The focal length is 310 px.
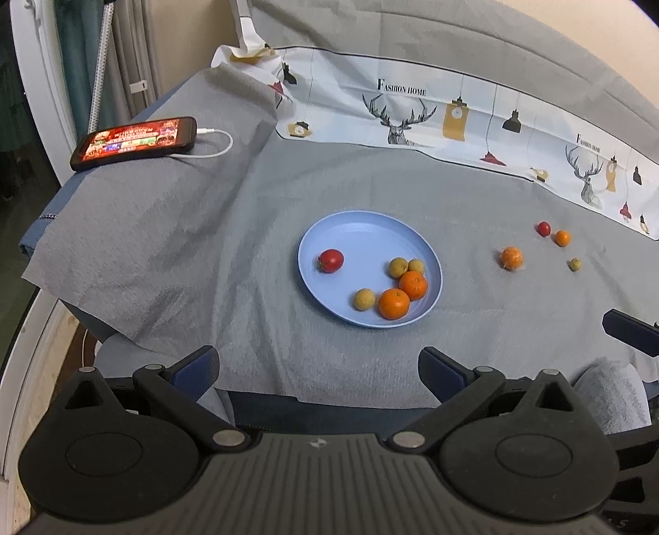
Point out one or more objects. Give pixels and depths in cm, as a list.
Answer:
- lit phone (134, 142): 28.7 cm
- small red fruit (543, 228): 50.9 cm
- plate (317, 242): 42.7 cm
- orange (512, 258): 43.1 cm
- grey cloth (164, 247): 27.0 cm

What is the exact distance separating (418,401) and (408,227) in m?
0.251

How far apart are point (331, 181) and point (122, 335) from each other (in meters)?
0.423

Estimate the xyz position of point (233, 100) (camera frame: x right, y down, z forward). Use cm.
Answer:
(-14.3, -28.7, 42.9)

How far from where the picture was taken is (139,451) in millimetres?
46

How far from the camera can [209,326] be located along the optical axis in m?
0.339

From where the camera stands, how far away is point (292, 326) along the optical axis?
35.6 centimetres

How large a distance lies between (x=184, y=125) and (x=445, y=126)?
2.082 feet

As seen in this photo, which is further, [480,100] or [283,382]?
[480,100]

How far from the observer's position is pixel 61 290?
0.622ft

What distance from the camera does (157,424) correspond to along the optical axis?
0.057 m

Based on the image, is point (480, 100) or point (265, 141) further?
point (480, 100)

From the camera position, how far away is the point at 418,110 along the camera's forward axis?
25.90 inches

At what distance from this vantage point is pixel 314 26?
528 mm

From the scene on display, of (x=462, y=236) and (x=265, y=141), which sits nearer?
(x=462, y=236)

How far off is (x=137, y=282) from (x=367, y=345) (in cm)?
25.7

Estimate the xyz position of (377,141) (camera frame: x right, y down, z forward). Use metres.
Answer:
(0.129, -0.308, 0.654)

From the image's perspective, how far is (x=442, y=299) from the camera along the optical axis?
39.9 centimetres
